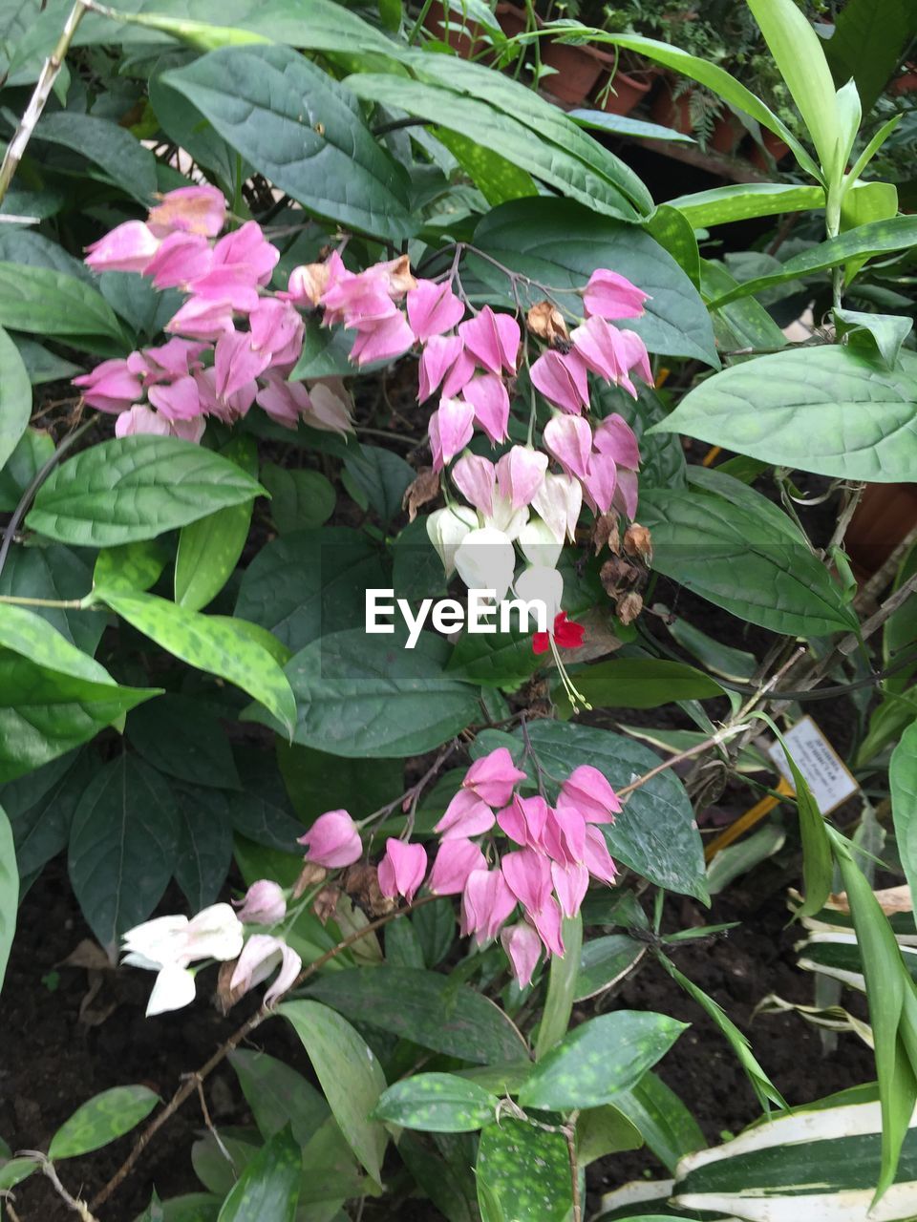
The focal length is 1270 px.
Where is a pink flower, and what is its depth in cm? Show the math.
Position in the image: (190, 212)
Edge pixels: (148, 221), (225, 205)
Apparent size = sqrt((225 - 148)**2 + (221 - 205)**2) = 79 px
Real size ~ 3.9 cm
Depth = focal length * real size / apparent size = 1270 * 3.9 / 79 = 62.7 cm
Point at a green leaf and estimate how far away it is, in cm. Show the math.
Position in the image: (496, 135)
Edge pixels: (351, 76), (634, 213)
Apparent size = sqrt((634 - 351)**2 + (213 - 76)**2) = 314 px
Real size ~ 15.5 cm
Depth = focal length * real size / apparent size = 1270 * 15.5 / 314 = 62.7 cm
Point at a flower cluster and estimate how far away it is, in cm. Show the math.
Position in the image: (498, 854)
Edge pixels: (307, 856), (610, 856)
Apparent size = 610 - 307 = 303 px
Real size ~ 15.6 cm
Depth = focal length * real size / apparent size = 1270 * 15.6 / 303 = 65.4 cm
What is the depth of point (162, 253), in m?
0.629
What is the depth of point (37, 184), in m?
0.798
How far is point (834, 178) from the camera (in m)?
0.739
